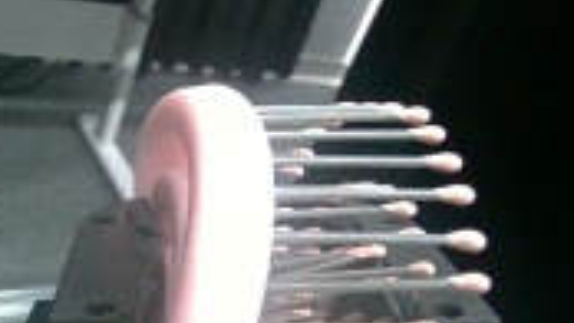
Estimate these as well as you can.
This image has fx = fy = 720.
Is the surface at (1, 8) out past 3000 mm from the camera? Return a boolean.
False
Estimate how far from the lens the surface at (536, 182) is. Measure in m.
1.338
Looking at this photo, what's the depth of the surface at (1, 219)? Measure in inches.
58.6
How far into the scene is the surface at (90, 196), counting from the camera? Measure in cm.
168.2
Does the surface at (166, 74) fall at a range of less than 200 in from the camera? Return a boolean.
True
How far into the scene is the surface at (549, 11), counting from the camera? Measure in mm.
1339
